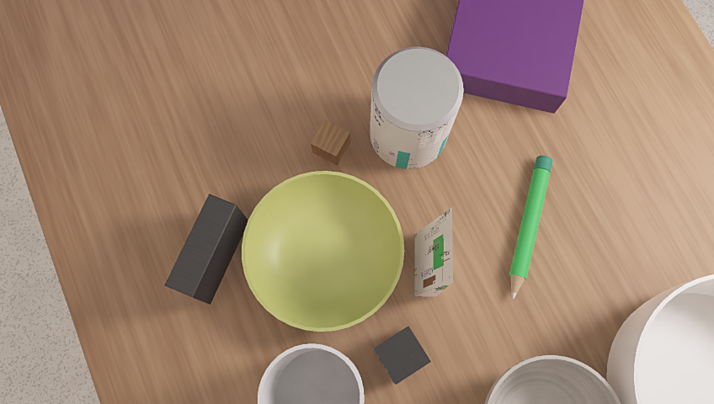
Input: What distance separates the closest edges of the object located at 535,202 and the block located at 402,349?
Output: ~94 millimeters
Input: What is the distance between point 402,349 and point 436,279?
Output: ~69 millimeters
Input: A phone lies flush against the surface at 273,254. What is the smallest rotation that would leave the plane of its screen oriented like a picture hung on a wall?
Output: ~55 degrees
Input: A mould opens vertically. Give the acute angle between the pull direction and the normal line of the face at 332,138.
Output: ~0 degrees
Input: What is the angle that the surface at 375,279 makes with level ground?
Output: ~41 degrees
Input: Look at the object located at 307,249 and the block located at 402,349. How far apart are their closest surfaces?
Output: ~24 millimeters
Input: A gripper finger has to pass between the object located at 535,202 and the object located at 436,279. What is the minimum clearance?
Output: ~66 millimeters
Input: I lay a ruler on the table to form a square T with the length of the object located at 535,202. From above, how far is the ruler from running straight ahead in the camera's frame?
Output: ~74 degrees
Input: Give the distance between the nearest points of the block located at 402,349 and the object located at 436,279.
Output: ~30 millimeters
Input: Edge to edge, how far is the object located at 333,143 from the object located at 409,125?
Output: ~19 millimeters
